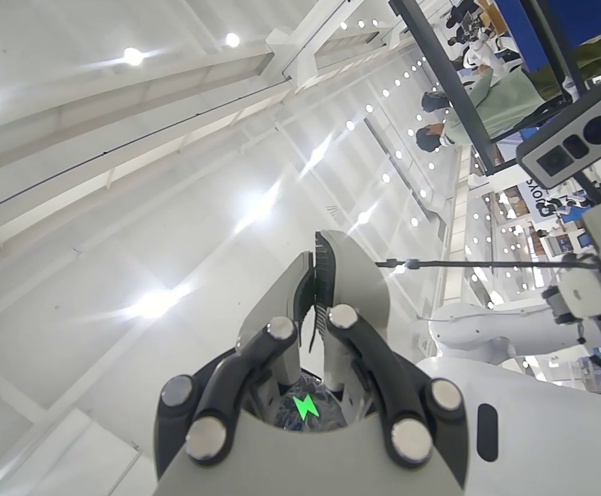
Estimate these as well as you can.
How far off is the spot at pixel 523,424 from whoever took this picture (centimeters)?
31.4 cm

From where this photo was taken, how far away is the spot at pixel 513,433 (centimeters)?
31.0 cm

Next, the distance between the spot at pixel 546,135 and the spot at pixel 523,424. Measure in centimeters.
34.2 cm

Quick sanity check: the spot at pixel 579,487 more than 12 cm out from the camera?
Yes

